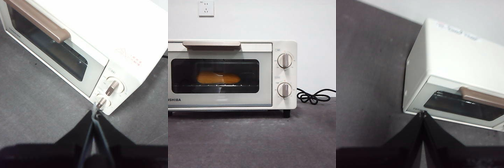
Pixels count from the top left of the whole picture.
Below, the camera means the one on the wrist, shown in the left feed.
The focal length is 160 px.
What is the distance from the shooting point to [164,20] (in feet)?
1.041

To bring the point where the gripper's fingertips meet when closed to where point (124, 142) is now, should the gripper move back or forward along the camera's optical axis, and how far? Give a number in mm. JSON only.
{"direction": "back", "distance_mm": 54}

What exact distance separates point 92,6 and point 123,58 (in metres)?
0.121

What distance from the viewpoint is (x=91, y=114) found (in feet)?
0.395

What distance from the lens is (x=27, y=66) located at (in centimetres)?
44.1

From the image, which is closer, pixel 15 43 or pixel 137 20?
pixel 137 20

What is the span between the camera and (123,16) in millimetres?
296

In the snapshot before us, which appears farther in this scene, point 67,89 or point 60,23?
point 67,89

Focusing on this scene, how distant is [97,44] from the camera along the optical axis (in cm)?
25.4

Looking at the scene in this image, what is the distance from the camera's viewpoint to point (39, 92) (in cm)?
41.3

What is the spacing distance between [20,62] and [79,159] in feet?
1.377

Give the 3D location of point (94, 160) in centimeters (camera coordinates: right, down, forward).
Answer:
(0.7, 4.9, 10.1)

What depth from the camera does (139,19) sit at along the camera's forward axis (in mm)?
302

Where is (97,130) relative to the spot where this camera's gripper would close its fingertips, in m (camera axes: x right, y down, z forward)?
(0.000, 0.005, -0.028)

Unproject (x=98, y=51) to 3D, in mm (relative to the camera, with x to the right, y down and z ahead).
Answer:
(24, -53, 257)

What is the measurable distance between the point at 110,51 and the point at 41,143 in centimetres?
25.3

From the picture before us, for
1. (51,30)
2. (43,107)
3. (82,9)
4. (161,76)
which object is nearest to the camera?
(51,30)

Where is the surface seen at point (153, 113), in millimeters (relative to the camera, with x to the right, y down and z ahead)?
(201, 85, 444)

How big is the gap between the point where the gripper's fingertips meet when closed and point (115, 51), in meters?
0.148

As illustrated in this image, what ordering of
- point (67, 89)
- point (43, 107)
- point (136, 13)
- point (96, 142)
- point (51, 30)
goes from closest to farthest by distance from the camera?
1. point (96, 142)
2. point (51, 30)
3. point (136, 13)
4. point (43, 107)
5. point (67, 89)

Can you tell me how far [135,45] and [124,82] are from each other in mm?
67

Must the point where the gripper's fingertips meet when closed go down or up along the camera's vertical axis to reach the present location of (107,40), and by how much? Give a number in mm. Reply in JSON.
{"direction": "up", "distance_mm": 97}

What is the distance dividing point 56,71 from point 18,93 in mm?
106

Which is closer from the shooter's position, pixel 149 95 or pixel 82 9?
pixel 82 9

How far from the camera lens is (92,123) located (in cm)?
10.8

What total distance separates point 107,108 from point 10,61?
289 mm

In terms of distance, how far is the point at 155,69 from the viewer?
525 mm
